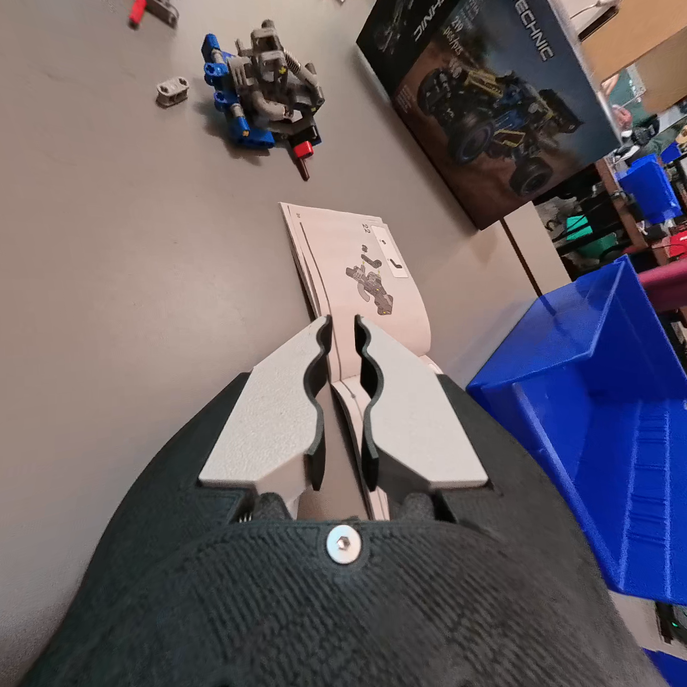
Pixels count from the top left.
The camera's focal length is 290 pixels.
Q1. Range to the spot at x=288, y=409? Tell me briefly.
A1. Its depth is about 81mm.

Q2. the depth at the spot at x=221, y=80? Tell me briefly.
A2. It's 181mm away.

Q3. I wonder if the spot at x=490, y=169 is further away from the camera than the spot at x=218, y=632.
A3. yes

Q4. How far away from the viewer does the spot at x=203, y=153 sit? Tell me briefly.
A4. Estimated at 186mm.

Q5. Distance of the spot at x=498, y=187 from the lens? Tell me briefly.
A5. It's roughly 335mm from the lens.

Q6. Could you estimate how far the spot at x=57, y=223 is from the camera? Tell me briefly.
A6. Roughly 134mm from the viewpoint.

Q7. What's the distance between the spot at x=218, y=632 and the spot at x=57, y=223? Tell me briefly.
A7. It comes to 178mm.

